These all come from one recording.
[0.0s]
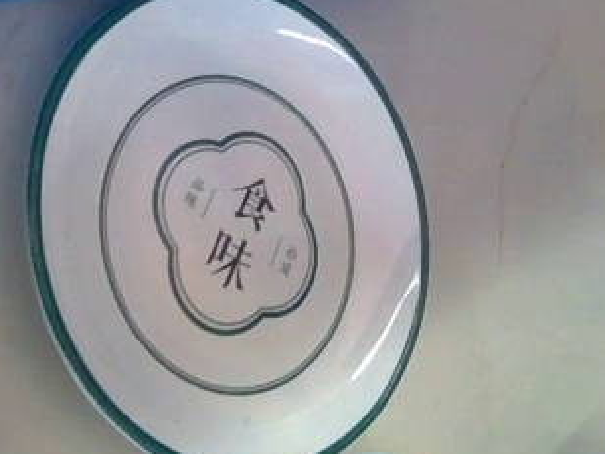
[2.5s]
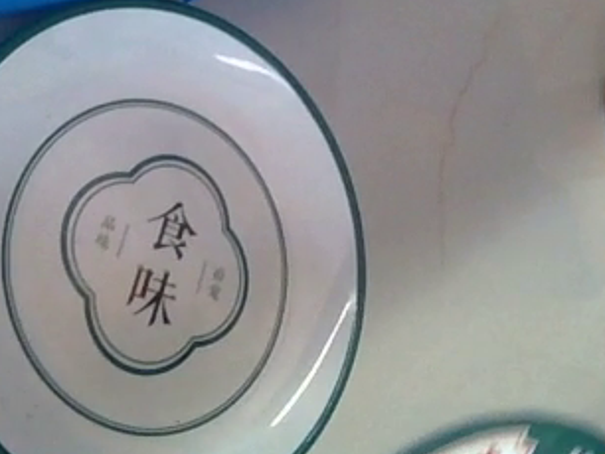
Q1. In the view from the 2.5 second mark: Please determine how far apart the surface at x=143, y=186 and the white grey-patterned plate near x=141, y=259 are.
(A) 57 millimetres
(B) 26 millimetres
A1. B

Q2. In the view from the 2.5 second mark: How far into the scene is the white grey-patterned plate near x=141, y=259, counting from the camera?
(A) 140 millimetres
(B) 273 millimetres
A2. B

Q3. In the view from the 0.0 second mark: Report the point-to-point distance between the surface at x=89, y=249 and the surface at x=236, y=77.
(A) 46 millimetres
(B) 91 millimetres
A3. B

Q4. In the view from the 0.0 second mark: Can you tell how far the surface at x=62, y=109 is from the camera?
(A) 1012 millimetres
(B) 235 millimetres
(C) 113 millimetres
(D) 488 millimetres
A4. B

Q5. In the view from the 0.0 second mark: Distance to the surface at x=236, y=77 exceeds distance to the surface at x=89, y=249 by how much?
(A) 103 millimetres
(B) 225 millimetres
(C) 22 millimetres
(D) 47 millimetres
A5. D

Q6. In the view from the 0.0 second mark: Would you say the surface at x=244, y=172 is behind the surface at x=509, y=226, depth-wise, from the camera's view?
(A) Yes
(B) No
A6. B

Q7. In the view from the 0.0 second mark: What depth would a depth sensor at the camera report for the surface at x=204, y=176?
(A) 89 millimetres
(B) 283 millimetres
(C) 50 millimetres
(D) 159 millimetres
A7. B

